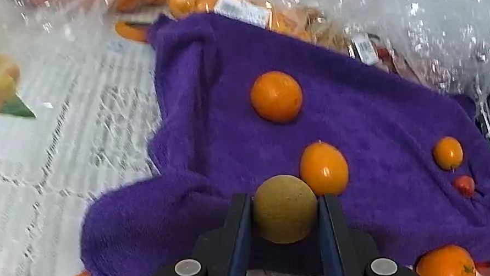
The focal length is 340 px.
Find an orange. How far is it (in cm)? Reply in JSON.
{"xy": [324, 166], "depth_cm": 21.1}
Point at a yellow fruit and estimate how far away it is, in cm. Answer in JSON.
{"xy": [284, 203], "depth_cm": 11.2}
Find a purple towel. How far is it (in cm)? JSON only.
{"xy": [211, 148], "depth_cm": 21.6}
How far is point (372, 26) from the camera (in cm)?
39.8
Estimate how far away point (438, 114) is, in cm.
38.5
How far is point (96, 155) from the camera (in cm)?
17.6
